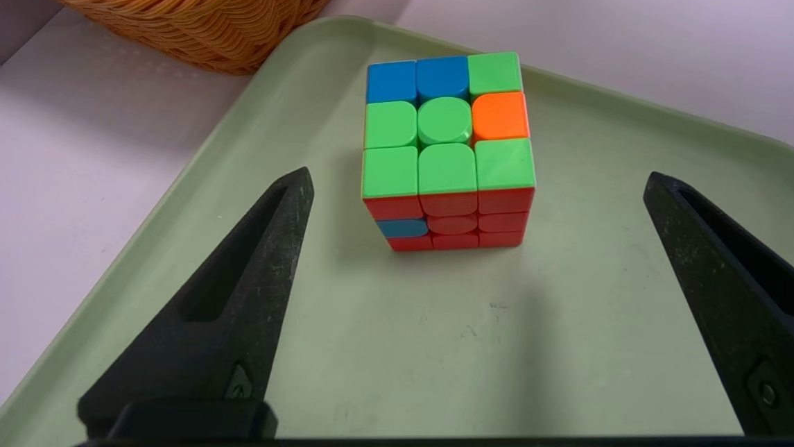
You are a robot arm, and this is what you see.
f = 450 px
### Want the basket @ (208,3) farther from the image centre? Push it from which side, left or right?
A. right
B. left
A. right

### Would the basket @ (208,3) be left of centre in a horizontally flipped copy of this image?
A. yes
B. no
B. no

